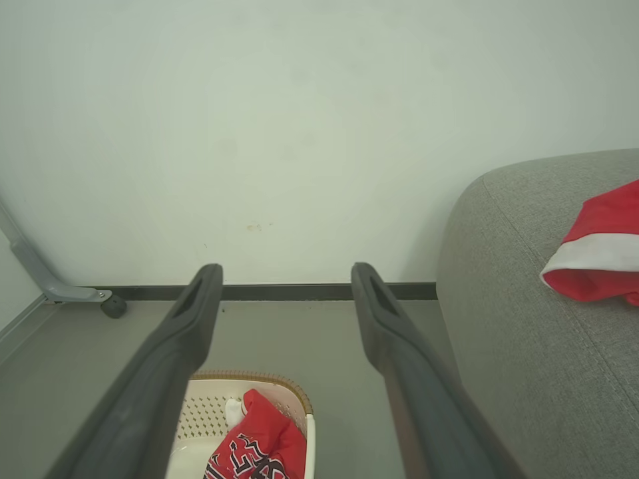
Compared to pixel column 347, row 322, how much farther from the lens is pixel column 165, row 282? 0.125m
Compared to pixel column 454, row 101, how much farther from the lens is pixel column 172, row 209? 0.183m
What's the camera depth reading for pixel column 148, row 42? 0.523m
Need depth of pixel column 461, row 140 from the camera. 0.535m
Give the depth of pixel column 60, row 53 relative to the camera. 0.550m
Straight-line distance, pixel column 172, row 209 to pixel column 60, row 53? 0.322m
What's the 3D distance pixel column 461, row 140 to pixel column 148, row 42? 0.519m
